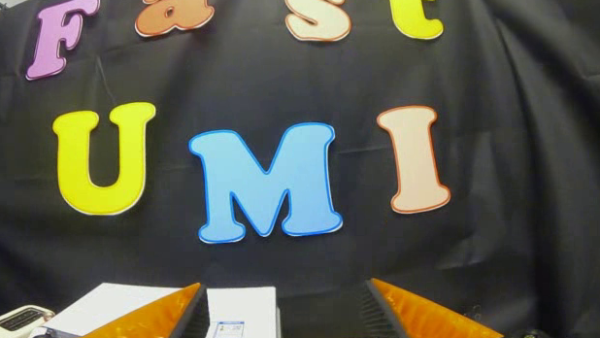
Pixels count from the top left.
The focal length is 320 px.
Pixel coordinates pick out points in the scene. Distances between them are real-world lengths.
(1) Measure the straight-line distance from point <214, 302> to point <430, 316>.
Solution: About 20.5 inches, straight-line.
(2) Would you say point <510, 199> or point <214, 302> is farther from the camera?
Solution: I think point <510, 199>.
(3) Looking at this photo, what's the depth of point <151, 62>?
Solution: I'd say 26.6 inches.
